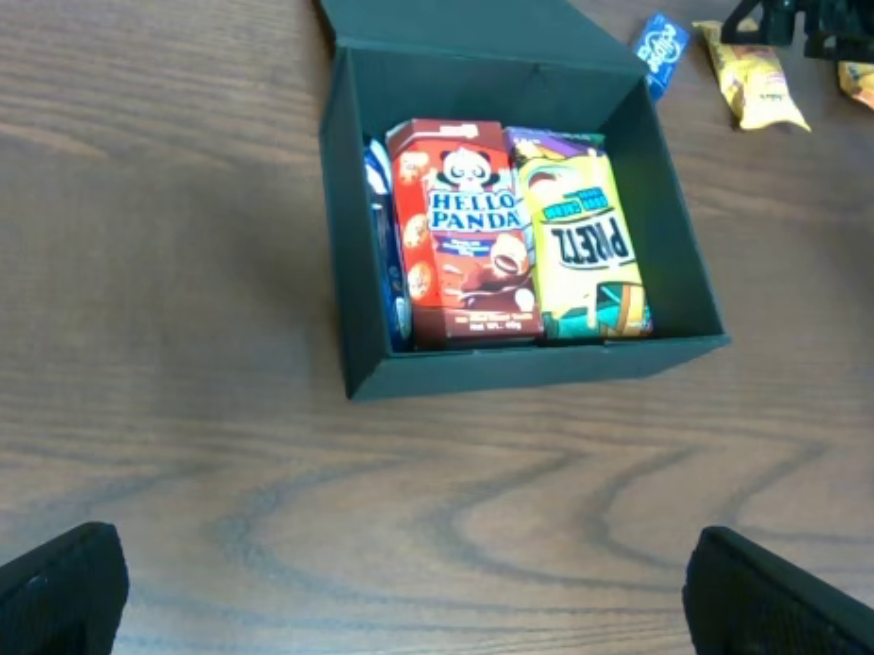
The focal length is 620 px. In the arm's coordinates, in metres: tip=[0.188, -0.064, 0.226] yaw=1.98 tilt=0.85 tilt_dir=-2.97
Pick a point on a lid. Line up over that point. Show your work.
Lid: pixel (506, 29)
Going straight down, the gripper lands at: (272, 565)
Gap right in the picture ≈ 0.114 m
Gap up in the picture ≈ 0.322 m
Picture right, in the arm's axes = (cos(yaw), sin(yaw)) = (cos(1.98), sin(1.98)) = (-0.398, 0.917)
Picture up, in the arm's axes = (-sin(yaw), cos(yaw)) = (-0.917, -0.398)
Move = gap right × picture right + gap up × picture up = 0.114 × (-0.398, 0.917) + 0.322 × (-0.917, -0.398) = (-0.341, -0.024) m
Goal = tip + move = (0.188, -0.064) + (-0.341, -0.024) = (-0.153, -0.088) m
Distance to move = √((-0.341)² + (-0.024)²) = 0.342 m
Lined up before moving (within 0.02 m)? 0.342 ≥ 0.02, so no
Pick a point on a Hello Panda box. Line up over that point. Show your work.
Hello Panda box: pixel (461, 225)
Going straight down, the gripper lands at: (272, 565)
Gap right in the picture ≈ 0.087 m
Gap up in the picture ≈ 0.185 m
Picture right, in the arm's axes = (cos(yaw), sin(yaw)) = (cos(1.98), sin(1.98)) = (-0.398, 0.917)
Picture up, in the arm's axes = (-sin(yaw), cos(yaw)) = (-0.917, -0.398)
Move = gap right × picture right + gap up × picture up = 0.087 × (-0.398, 0.917) + 0.185 × (-0.917, -0.398) = (-0.204, 0.006) m
Goal = tip + move = (0.188, -0.064) + (-0.204, 0.006) = (-0.016, -0.058) m
Distance to move = √((-0.204)² + 0.006²) = 0.204 m
Lined up before moving (within 0.02 m)? 0.204 ≥ 0.02, so no
